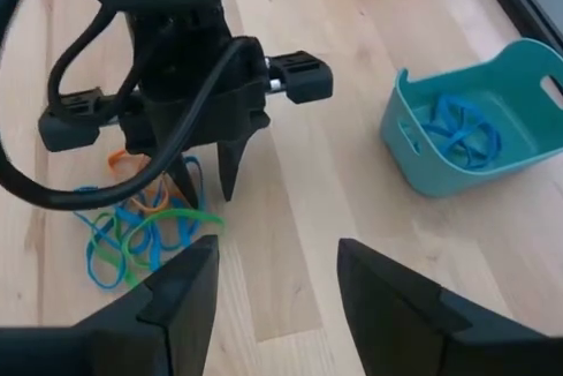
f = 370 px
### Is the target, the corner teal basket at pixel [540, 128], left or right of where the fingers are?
right

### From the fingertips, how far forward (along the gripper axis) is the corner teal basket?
23 cm

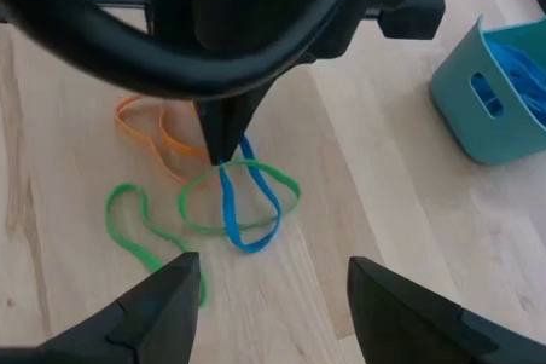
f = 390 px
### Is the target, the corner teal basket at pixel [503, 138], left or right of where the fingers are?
right

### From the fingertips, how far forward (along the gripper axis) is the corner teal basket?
16 cm

